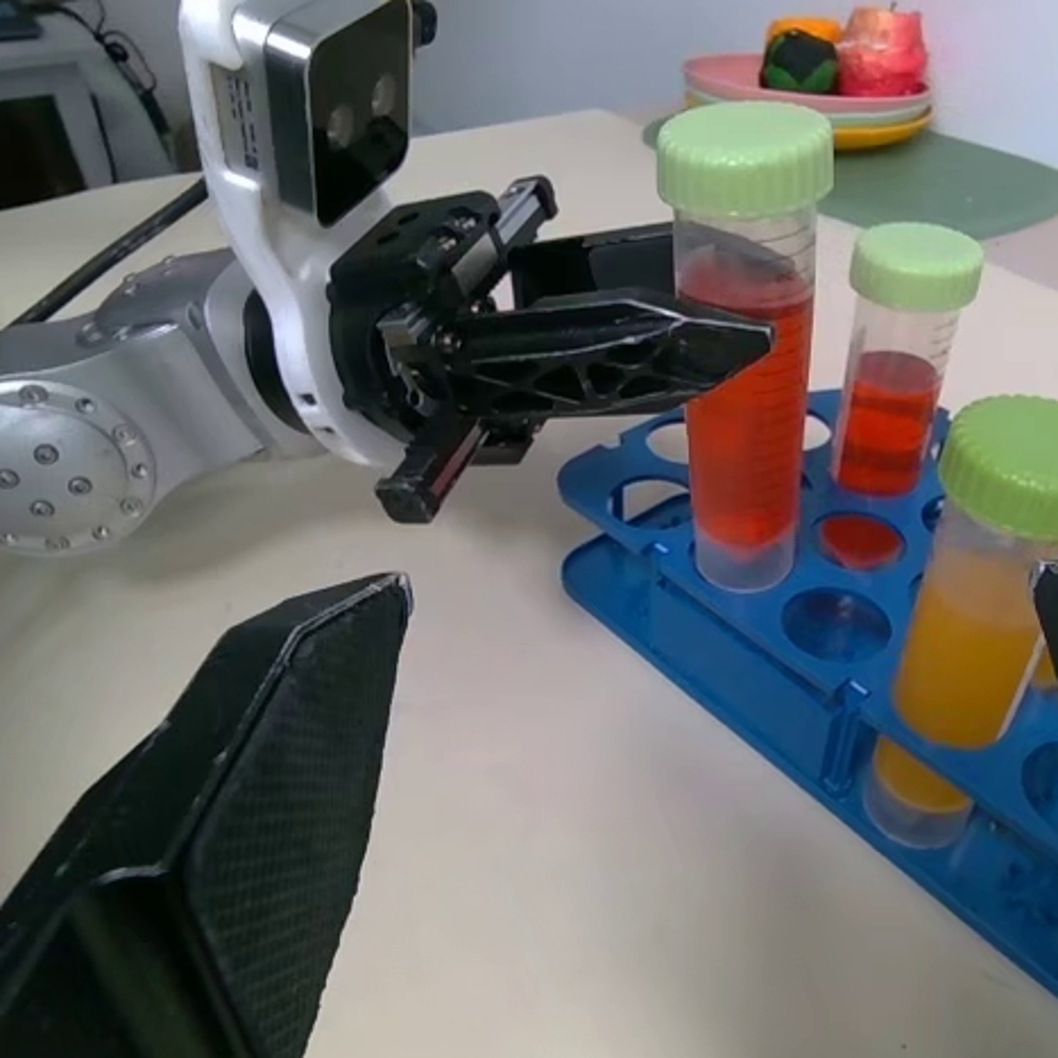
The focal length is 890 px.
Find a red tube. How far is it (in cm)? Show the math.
Pixel: (744, 386)
Edges: (745, 105), (745, 587)
Apparent size = 587 − 105 = 482 px
Actual size ≈ 11.8 cm
Distance = focal length × actual size ÷ apparent size = 890 × 11.8 ÷ 482 = 21.8 cm
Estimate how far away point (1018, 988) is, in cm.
20.4
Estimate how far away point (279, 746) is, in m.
0.068
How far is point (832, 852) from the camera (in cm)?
23.1
